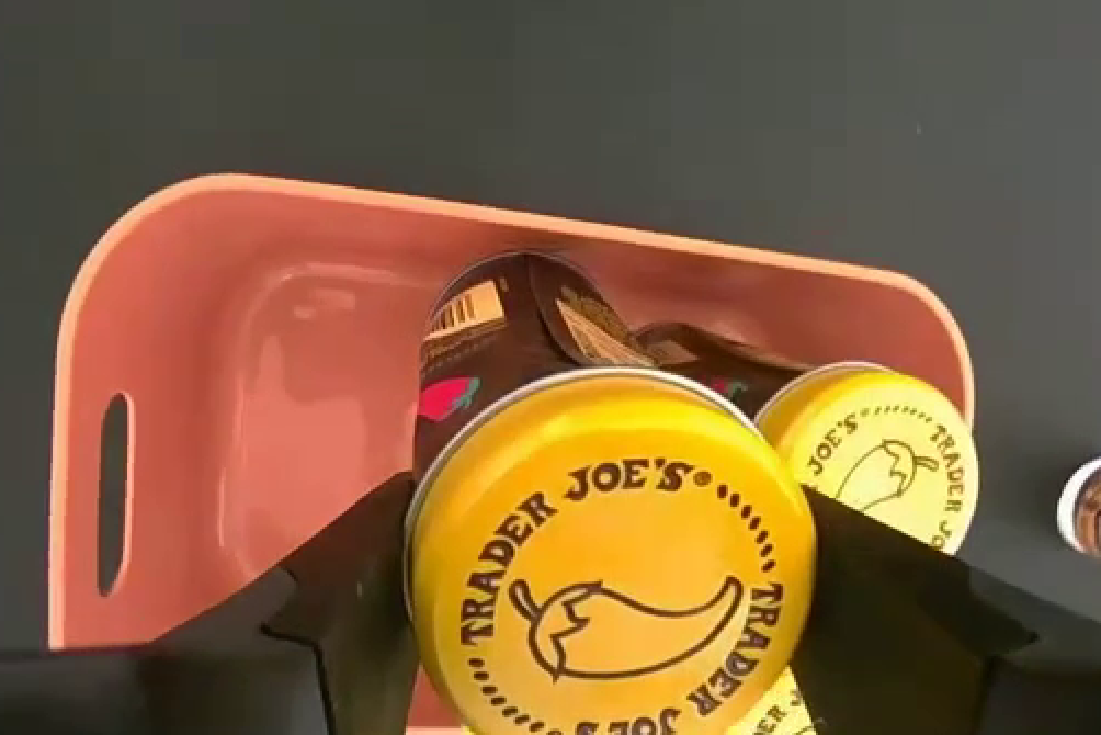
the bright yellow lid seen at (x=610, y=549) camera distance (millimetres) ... 78
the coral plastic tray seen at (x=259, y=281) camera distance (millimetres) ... 208
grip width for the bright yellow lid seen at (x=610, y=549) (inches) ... 1.8
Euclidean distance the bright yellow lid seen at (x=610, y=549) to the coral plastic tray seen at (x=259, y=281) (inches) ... 6.5
